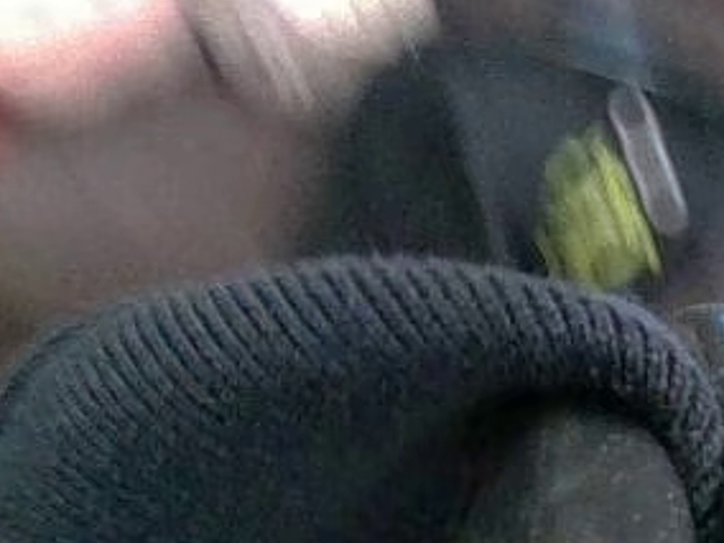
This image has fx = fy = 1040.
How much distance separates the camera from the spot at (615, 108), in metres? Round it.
Approximately 0.57m.
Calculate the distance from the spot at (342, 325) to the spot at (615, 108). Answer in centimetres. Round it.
I get 53cm.
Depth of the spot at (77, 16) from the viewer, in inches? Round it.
The depth is 41in.
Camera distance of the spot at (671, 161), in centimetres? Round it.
Roughly 58cm from the viewpoint.
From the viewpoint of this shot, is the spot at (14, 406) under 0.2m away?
Yes
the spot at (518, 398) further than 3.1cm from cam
Yes
